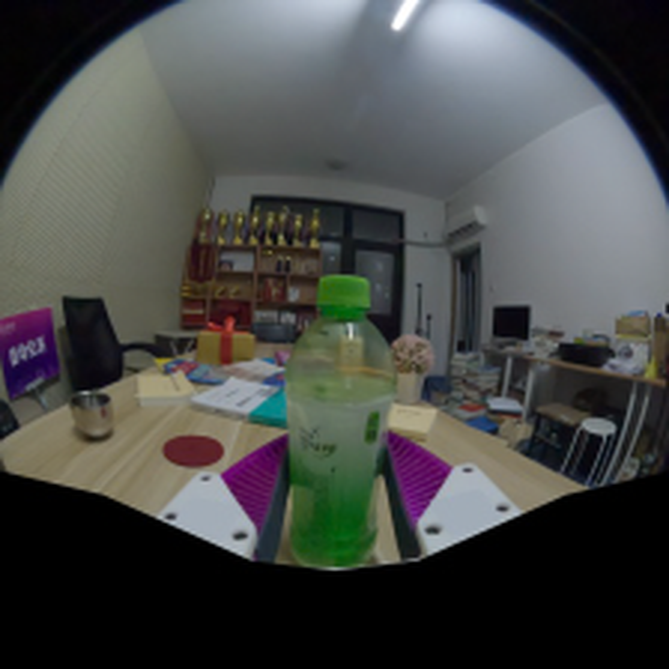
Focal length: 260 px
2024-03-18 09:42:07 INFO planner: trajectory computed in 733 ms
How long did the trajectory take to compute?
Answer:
733 ms
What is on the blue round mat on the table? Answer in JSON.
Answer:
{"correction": "the round mat is dark red, not blue", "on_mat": "nothing"}
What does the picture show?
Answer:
A fisheye view of a cluttered office, with a gripper around a green-capped bottle on a wooden table and a shelf of trophies behind.
Give the depth of pixel (270, 231) relative to the camera. Measure in meters.
Answer:
3.1 m
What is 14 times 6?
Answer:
84
